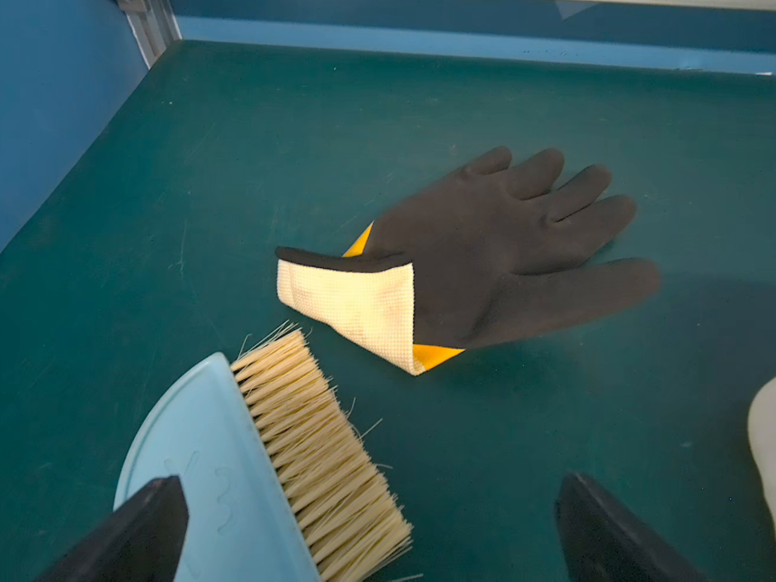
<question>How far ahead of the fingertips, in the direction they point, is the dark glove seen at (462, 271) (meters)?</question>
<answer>about 0.118 meters</answer>
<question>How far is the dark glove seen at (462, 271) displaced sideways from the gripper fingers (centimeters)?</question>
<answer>4.8 centimeters right</answer>
